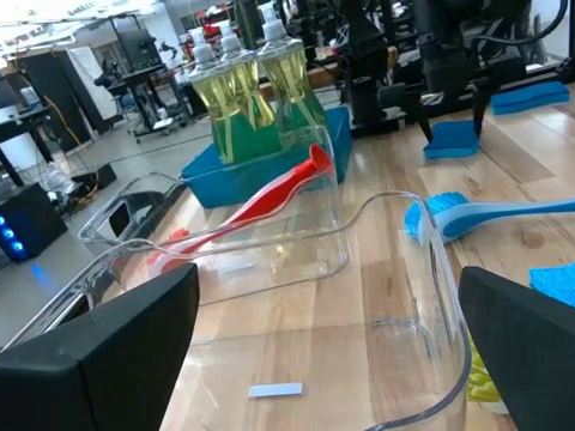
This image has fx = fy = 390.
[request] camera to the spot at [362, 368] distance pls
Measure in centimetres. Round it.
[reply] 27 cm.
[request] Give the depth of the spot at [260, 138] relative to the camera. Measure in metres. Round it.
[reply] 0.61 m.
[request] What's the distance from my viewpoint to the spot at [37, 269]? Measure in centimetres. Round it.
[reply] 314 cm.
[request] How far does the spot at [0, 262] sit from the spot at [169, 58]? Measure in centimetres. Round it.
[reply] 306 cm.
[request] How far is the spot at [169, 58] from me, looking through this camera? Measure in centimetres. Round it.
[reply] 505 cm.
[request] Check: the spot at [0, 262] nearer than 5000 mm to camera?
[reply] Yes.
